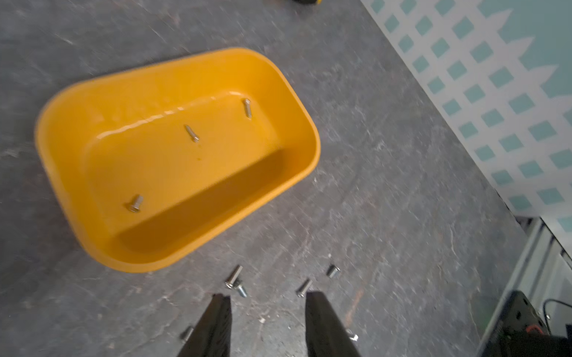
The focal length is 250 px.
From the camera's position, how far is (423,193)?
0.443 m

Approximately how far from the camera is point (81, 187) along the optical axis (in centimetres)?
20.7

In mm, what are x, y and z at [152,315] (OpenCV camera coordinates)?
(-123, 116, 219)

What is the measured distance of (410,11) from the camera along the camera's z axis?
0.605 m

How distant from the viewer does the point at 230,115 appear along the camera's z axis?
1.055ft

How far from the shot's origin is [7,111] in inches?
8.45

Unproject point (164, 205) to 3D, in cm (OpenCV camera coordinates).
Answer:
(-12.8, 2.6, 25.0)

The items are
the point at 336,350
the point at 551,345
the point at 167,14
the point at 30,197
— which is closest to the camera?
the point at 336,350

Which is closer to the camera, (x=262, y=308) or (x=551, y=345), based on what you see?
(x=262, y=308)

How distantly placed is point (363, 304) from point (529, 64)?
1.763ft

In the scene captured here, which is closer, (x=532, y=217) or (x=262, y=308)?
(x=262, y=308)

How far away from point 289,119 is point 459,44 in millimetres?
494

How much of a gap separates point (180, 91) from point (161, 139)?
0.057 metres

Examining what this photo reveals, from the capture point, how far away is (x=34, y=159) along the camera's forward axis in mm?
213

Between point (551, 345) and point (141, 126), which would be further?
point (551, 345)

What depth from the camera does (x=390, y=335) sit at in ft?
1.059

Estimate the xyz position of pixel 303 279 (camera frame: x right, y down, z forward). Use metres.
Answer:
(0.018, 0.110, 0.296)

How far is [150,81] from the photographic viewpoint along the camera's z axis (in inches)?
9.31

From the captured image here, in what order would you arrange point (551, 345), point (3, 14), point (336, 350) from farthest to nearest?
point (551, 345), point (3, 14), point (336, 350)

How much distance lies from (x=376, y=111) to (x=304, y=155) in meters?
0.234

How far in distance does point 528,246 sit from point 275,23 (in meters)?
0.618

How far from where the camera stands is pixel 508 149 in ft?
1.906

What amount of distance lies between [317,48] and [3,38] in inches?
16.95
